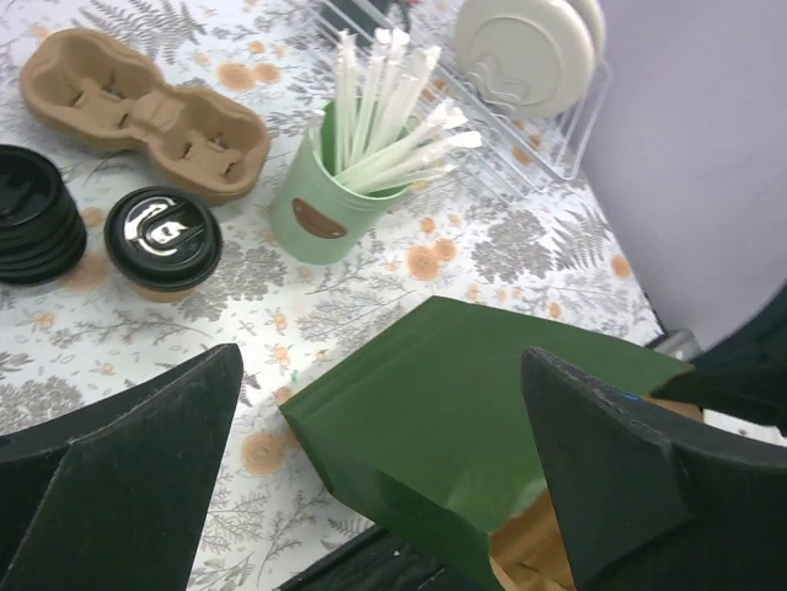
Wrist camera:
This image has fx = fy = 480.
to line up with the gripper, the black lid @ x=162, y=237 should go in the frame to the right.
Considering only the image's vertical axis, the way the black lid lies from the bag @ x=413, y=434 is up.
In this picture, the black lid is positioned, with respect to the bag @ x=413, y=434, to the left.
